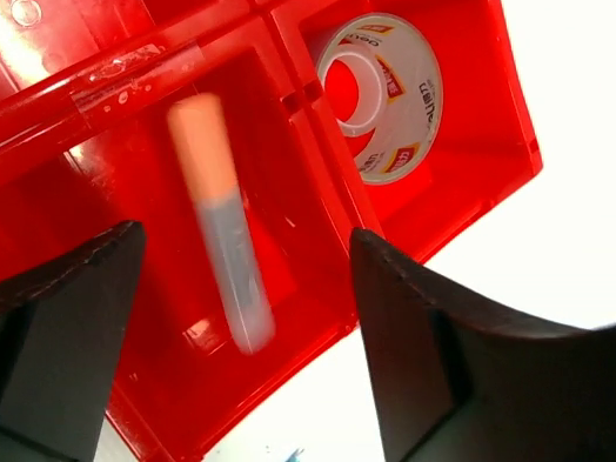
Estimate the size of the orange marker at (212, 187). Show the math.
True size ≈ 12.4 cm
Edge pixels: (190, 98), (254, 352)
Size in pixels = √((254 - 190)² + (352 - 98)²) = 262 px
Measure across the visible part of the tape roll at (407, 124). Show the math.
True size ≈ 8.2 cm
Edge pixels: (357, 19), (418, 163)
Size in pixels = √((418 - 357)² + (163 - 19)²) = 156 px
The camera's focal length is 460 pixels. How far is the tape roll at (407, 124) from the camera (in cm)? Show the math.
Depth = focal length × true size / size in pixels = 460 × 8.2 / 156 = 24.2 cm
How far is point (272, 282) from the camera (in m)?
0.27
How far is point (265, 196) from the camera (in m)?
0.23
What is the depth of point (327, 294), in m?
0.24
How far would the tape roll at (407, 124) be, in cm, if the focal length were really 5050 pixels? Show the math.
Depth = focal length × true size / size in pixels = 5050 × 8.2 / 156 = 265.4 cm
